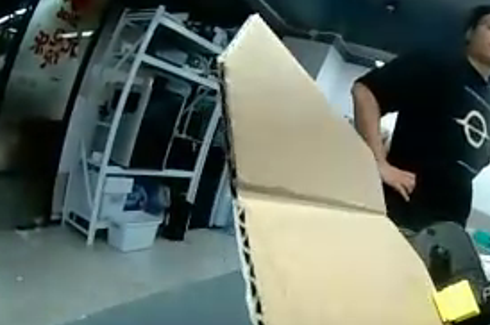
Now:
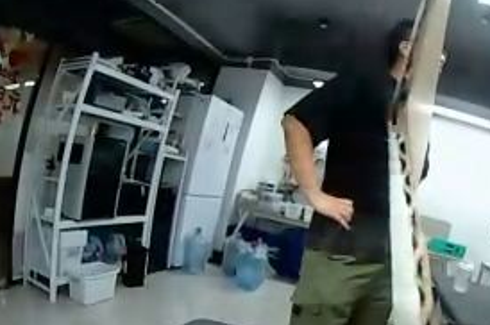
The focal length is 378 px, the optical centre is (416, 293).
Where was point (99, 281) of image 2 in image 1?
[139, 229]
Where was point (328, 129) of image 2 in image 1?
[398, 102]
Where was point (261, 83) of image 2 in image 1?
[323, 56]
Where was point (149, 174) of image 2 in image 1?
[202, 131]
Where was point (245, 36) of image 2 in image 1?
[312, 8]
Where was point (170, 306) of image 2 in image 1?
[207, 263]
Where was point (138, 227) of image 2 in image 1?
[185, 182]
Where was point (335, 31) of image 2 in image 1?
[402, 14]
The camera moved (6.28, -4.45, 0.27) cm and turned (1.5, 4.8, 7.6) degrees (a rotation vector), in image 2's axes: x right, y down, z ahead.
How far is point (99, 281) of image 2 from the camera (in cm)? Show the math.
Match in image 1: (139, 229)
Lens distortion: too large to triangulate
Depth by eye ≈ 210.8 cm
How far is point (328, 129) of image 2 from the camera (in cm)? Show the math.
Match in image 1: (398, 102)
Lens distortion: too large to triangulate
Depth by eye ≈ 110.3 cm
